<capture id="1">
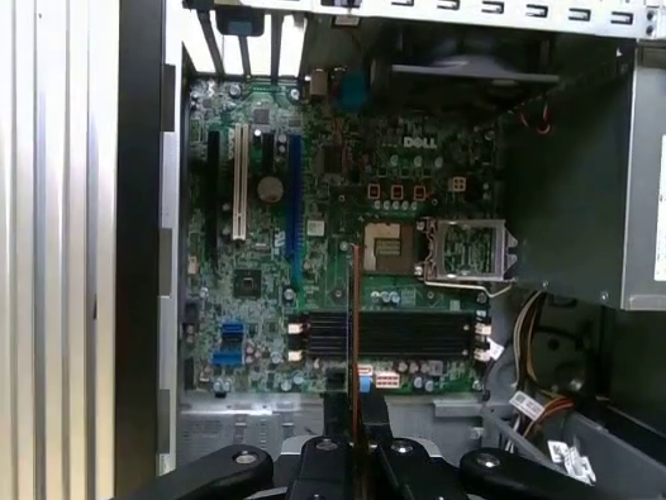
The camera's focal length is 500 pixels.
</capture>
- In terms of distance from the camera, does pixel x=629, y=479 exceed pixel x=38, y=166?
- no
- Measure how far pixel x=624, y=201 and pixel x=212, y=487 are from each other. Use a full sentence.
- In the real scene, pixel x=624, y=201 and pixel x=212, y=487 are separated by 26.3 centimeters, point to point.
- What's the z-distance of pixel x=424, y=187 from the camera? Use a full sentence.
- The distance from the camera to pixel x=424, y=187 comes out to 39.5 centimeters.
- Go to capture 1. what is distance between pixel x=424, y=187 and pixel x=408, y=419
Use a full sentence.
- Pixel x=408, y=419 lies at a distance from pixel x=424, y=187 of about 19.5 centimeters.
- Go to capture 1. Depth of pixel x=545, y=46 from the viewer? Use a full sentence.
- Relative to the camera, pixel x=545, y=46 sits at a depth of 26.6 centimeters.
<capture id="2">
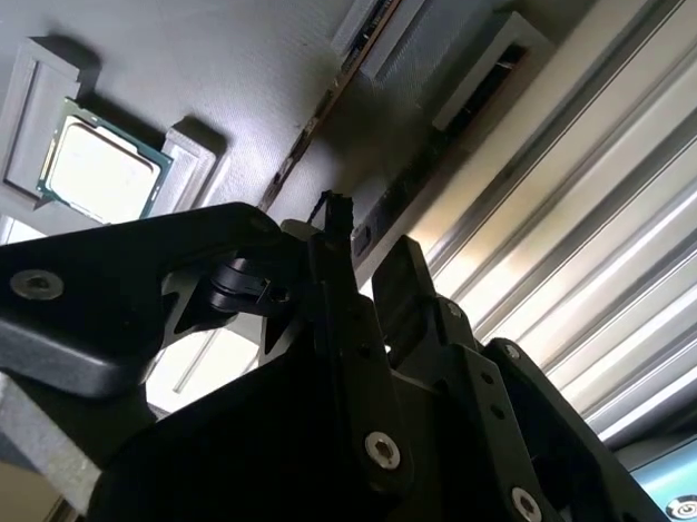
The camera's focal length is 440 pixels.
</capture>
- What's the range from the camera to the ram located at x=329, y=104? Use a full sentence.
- In this image, the depth of the ram located at x=329, y=104 is roughly 14.9 centimeters.
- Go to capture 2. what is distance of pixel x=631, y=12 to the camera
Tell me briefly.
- Pixel x=631, y=12 has a depth from the camera of 13.7 centimeters.
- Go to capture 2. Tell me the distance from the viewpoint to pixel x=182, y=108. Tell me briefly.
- Pixel x=182, y=108 is at a depth of 15.1 centimeters.
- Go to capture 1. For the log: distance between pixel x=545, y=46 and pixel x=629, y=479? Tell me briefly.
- The distance from pixel x=545, y=46 to pixel x=629, y=479 is 26.5 centimeters.
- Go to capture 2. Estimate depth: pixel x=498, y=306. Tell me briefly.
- Pixel x=498, y=306 is at a depth of 19.3 centimeters.
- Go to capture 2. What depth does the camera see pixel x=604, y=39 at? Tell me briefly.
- The range from the camera to pixel x=604, y=39 is 14.1 centimeters.
